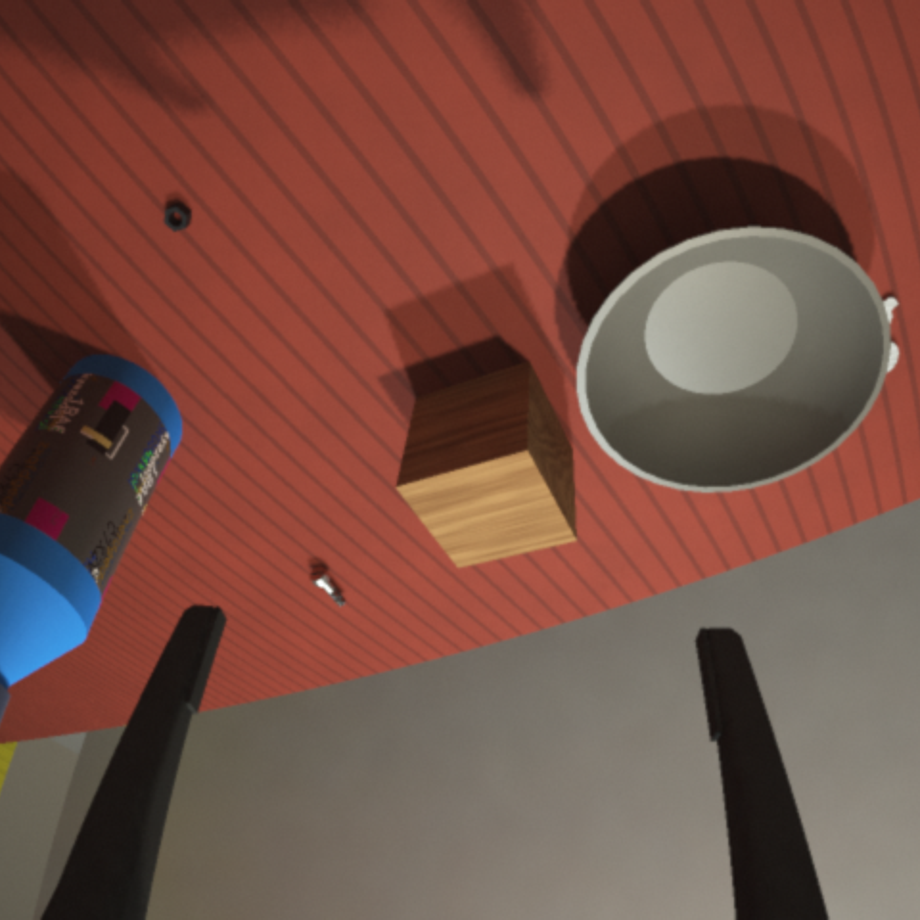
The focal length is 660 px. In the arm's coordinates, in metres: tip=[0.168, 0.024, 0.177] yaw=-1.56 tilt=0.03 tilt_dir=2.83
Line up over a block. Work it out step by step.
Block: pixel (489, 468)
Spot straight below the gripper: (499, 236)
Error right in the picture ≈ -0.001 m
Error up in the picture ≈ -0.065 m
Picture right, in the arm's axes = (cos(yaw), sin(yaw)) = (cos(-1.56), sin(-1.56)) = (0.011, -1.000)
Picture up, in the arm's axes = (-sin(yaw), cos(yaw)) = (1.000, 0.011)
Move = error right × picture right + error up × picture up = -0.001 × (0.011, -1.000) + (-0.065) × (1.000, 0.011) = (-0.065, 0.000) m
New position = tip + move = (0.168, 0.024) + (-0.065, 0.000) = (0.103, 0.024) m
Length of the move = √((-0.065)² + 0.000²) = 0.065 m
Lined up before moving (within 0.02 m)? 0.065 ≥ 0.02, so no
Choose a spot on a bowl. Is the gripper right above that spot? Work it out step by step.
Bowl: pixel (733, 359)
Spot straight below the gripper: (499, 236)
Error right in the picture ≈ 0.095 m
Error up in the picture ≈ -0.046 m
Picture right, in the arm's axes = (cos(yaw), sin(yaw)) = (cos(-1.56), sin(-1.56)) = (0.011, -1.000)
Picture up, in the arm's axes = (-sin(yaw), cos(yaw)) = (1.000, 0.011)
Move = error right × picture right + error up × picture up = 0.095 × (0.011, -1.000) + (-0.046) × (1.000, 0.011) = (-0.045, -0.096) m
New position = tip + move = (0.168, 0.024) + (-0.045, -0.096) = (0.123, -0.072) m
Length of the move = √((-0.045)² + (-0.096)²) = 0.106 m
Lined up (within 0.02 m)? 0.106 ≥ 0.02, so no
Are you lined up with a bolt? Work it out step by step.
Bolt: pixel (324, 579)
Spot straight below the gripper: (499, 236)
Error right in the picture ≈ -0.099 m
Error up in the picture ≈ -0.204 m
Picture right, in the arm's axes = (cos(yaw), sin(yaw)) = (cos(-1.56), sin(-1.56)) = (0.011, -1.000)
Picture up, in the arm's axes = (-sin(yaw), cos(yaw)) = (1.000, 0.011)
Move = error right × picture right + error up × picture up = -0.099 × (0.011, -1.000) + (-0.204) × (1.000, 0.011) = (-0.205, 0.097) m
New position = tip + move = (0.168, 0.024) + (-0.205, 0.097) = (-0.037, 0.121) m
Length of the move = √((-0.205)² + 0.097²) = 0.227 m
Lined up (within 0.02 m)? 0.227 ≥ 0.02, so no
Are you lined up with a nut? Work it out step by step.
Nut: pixel (175, 221)
Spot straight below the gripper: (499, 236)
Error right in the picture ≈ -0.126 m
Error up in the picture ≈ 0.010 m
Picture right, in the arm's axes = (cos(yaw), sin(yaw)) = (cos(-1.56), sin(-1.56)) = (0.011, -1.000)
Picture up, in the arm's axes = (-sin(yaw), cos(yaw)) = (1.000, 0.011)
Move = error right × picture right + error up × picture up = -0.126 × (0.011, -1.000) + 0.010 × (1.000, 0.011) = (0.009, 0.126) m
New position = tip + move = (0.168, 0.024) + (0.009, 0.126) = (0.177, 0.150) m
Length of the move = √(0.009² + 0.126²) = 0.126 m
Lined up (within 0.02 m)? 0.126 ≥ 0.02, so no
